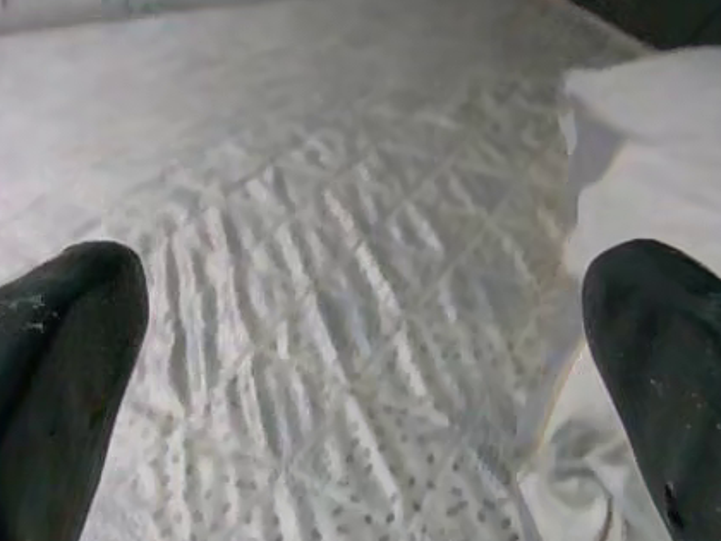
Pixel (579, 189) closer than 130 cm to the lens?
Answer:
yes
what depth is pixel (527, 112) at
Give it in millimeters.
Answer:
About 946 mm.
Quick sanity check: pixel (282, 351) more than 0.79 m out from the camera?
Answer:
no
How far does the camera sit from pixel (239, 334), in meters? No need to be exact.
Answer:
Its depth is about 0.64 m.
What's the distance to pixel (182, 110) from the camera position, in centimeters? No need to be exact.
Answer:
Close to 99 cm.
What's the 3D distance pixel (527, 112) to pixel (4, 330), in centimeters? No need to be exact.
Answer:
Around 94 cm.
